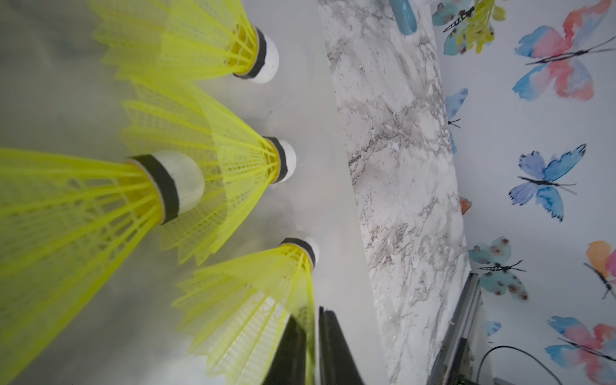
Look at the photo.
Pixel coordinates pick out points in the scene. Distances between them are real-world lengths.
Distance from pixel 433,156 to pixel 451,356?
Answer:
328 mm.
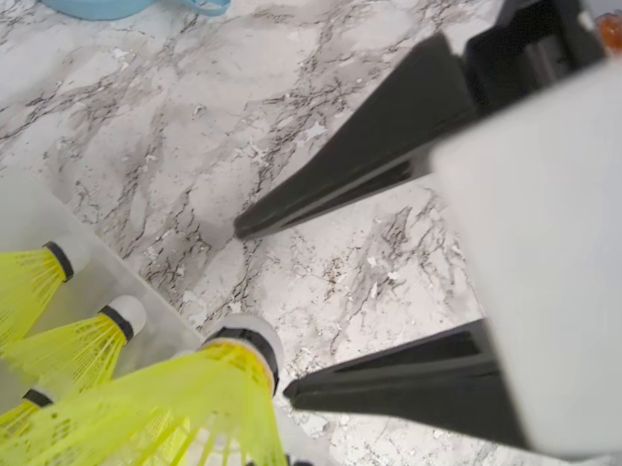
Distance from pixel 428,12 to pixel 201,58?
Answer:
247 mm.
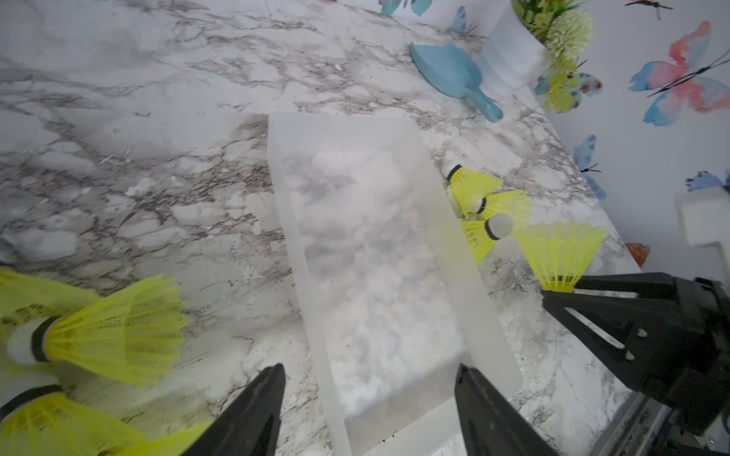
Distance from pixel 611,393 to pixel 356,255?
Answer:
404 mm.
